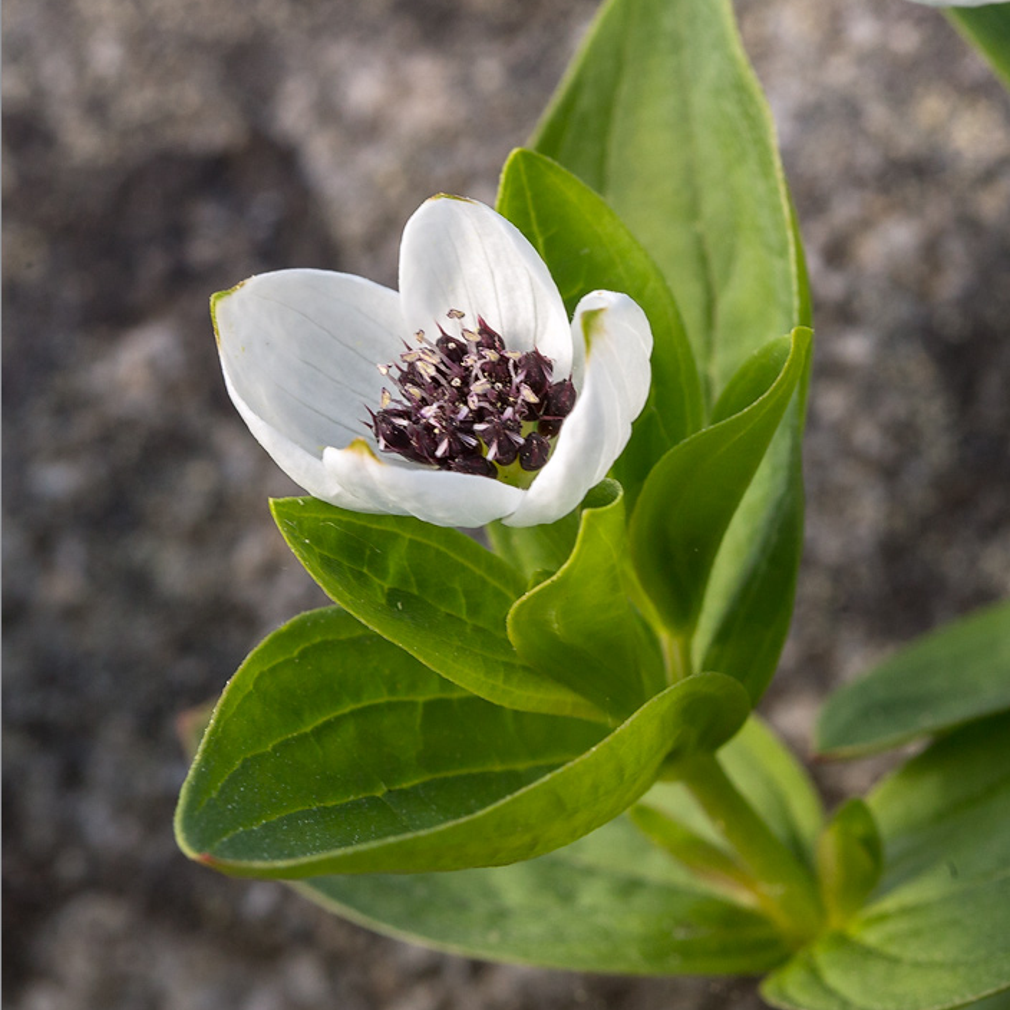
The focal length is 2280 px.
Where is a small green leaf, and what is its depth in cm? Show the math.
Pixel: (412, 763)
Edges: (192, 772), (739, 725)
Size in pixels = √((739 − 192)² + (772 − 725)²) = 549 px
Real size ≈ 2.3 cm
Distance from the camera = focal length × real size ÷ size in pixels = 2280 × 2.3 ÷ 549 = 9.6 cm
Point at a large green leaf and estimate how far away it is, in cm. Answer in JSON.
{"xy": [700, 238], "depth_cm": 11.3}
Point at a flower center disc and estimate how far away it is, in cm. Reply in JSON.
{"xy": [472, 405], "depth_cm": 9.5}
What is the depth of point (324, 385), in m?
0.10
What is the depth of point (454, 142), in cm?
14.7
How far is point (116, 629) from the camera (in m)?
0.14
